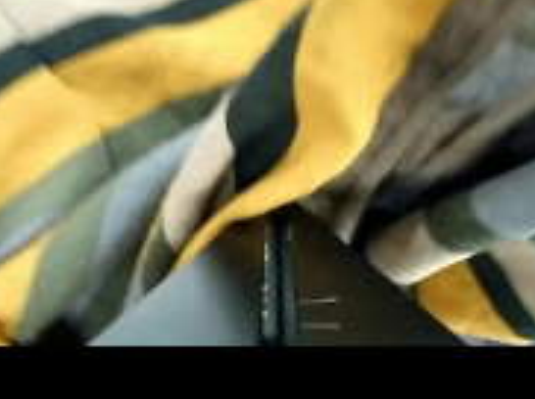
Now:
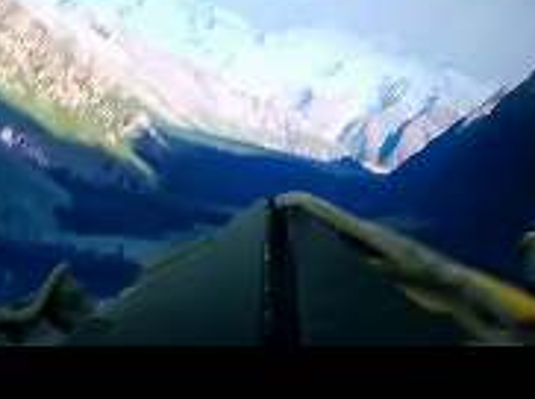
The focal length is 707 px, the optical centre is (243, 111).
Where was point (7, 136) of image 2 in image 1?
out of view
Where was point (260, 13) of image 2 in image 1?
out of view
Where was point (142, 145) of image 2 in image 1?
out of view
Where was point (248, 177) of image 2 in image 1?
out of view
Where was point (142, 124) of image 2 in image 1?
out of view
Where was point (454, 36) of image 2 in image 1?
out of view
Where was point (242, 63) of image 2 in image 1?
out of view
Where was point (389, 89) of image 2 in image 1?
out of view
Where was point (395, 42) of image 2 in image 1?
out of view
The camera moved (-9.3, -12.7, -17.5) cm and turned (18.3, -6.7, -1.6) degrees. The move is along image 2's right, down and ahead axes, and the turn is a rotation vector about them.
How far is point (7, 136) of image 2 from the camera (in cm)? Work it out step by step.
In image 1: out of view, so can't triangulate
Estimated depth ≈ 49.7 cm
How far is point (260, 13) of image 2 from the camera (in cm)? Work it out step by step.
In image 1: out of view, so can't triangulate
Estimated depth ≈ 68.6 cm
